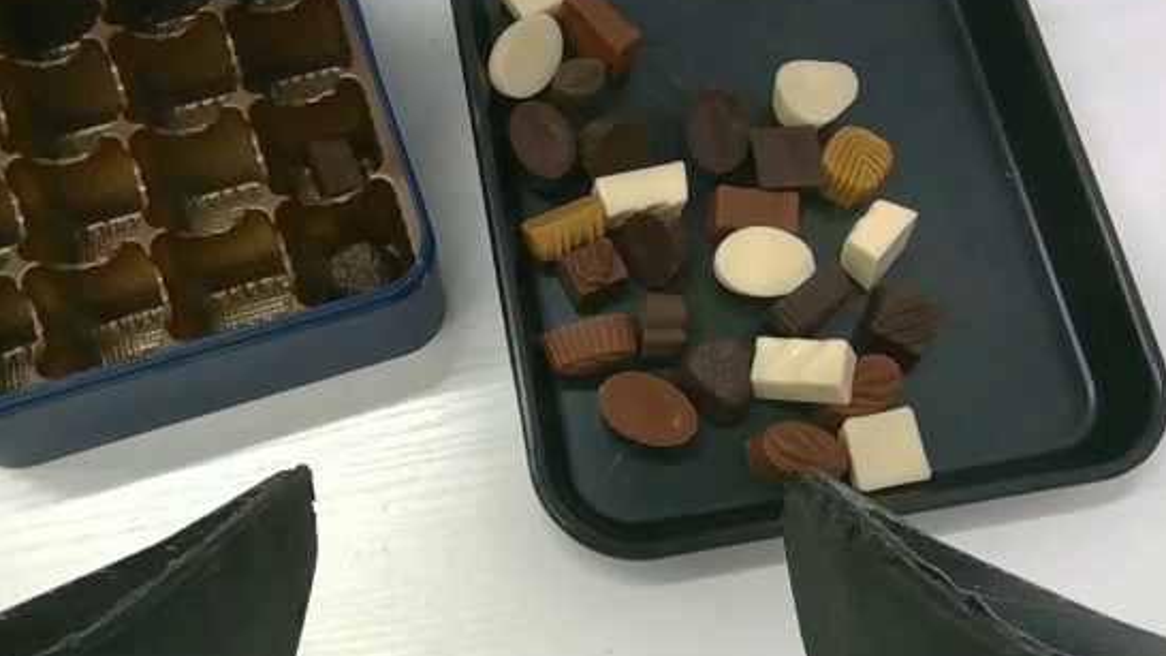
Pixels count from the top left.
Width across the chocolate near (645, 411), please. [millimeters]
25 mm.
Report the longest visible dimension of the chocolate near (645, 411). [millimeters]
38 mm.
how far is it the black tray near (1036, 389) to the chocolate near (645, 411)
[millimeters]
160 mm.
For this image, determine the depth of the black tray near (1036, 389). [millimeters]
363 mm.
